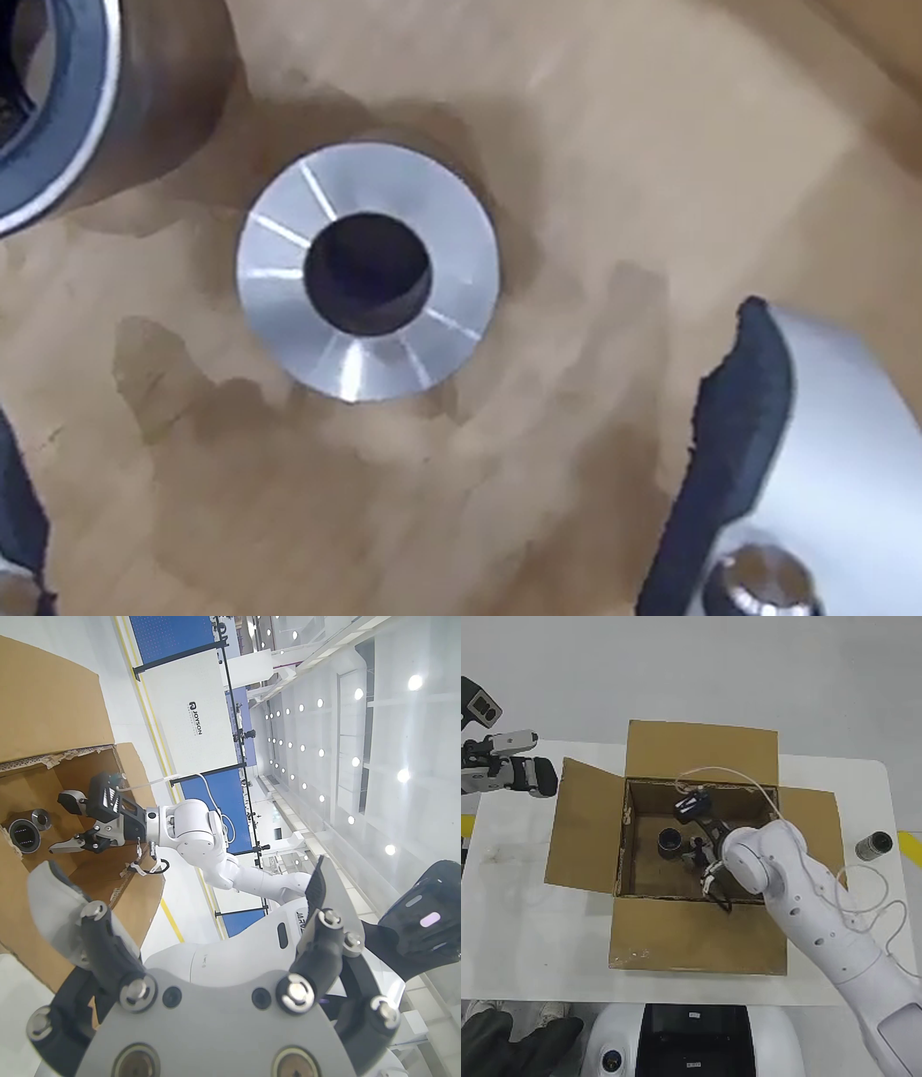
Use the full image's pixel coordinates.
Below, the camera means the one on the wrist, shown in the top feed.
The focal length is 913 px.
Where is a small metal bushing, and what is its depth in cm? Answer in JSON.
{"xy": [370, 280], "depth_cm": 13.5}
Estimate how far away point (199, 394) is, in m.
0.185
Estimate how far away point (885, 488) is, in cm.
7.8
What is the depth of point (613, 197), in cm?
17.0
